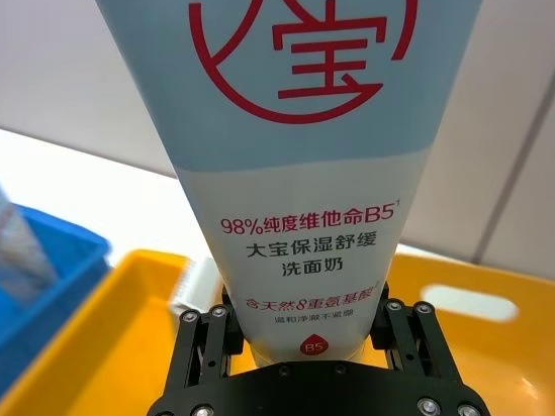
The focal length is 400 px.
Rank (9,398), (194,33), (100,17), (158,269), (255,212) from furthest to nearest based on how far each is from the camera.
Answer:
1. (100,17)
2. (158,269)
3. (9,398)
4. (255,212)
5. (194,33)

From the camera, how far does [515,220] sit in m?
0.439

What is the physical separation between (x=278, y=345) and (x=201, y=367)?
0.027 m

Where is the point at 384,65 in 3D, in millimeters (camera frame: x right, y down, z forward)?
(19, -25, 70)

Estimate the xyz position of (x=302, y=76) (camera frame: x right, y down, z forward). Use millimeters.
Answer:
(4, -23, 70)

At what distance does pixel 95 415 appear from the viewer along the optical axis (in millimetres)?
351

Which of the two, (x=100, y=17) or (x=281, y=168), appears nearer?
(x=281, y=168)

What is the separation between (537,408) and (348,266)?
14.47 inches

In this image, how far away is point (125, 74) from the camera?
0.540 m

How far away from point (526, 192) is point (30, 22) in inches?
25.96

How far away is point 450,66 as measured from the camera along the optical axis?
0.242ft

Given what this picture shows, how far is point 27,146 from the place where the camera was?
2.302 feet

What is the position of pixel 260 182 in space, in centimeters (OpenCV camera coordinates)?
(-0.4, -0.6, 8.7)

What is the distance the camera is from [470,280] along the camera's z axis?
0.337 meters

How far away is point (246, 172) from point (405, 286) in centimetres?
31.4

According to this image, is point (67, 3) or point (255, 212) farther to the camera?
point (67, 3)

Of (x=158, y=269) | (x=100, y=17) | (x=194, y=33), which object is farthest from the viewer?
(x=100, y=17)

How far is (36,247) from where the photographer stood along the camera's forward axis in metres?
0.405

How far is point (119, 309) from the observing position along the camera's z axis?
1.323 ft

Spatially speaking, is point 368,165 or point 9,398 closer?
point 368,165

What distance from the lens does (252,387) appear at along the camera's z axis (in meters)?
0.114

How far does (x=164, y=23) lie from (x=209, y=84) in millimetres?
12

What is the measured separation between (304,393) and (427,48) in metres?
0.093
